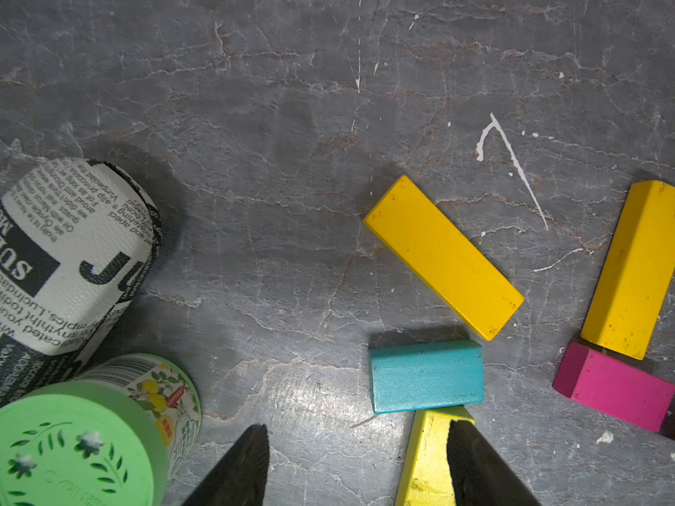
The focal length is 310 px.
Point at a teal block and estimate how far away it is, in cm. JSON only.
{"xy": [423, 376], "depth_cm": 16.6}
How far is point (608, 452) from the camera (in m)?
0.193
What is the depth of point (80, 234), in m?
0.126
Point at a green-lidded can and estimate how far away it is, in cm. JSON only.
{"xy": [66, 467], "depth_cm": 11.6}
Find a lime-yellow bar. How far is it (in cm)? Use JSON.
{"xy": [423, 504], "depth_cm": 17.1}
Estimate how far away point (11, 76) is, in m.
0.152
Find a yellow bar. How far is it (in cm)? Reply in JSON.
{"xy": [657, 214], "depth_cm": 17.3}
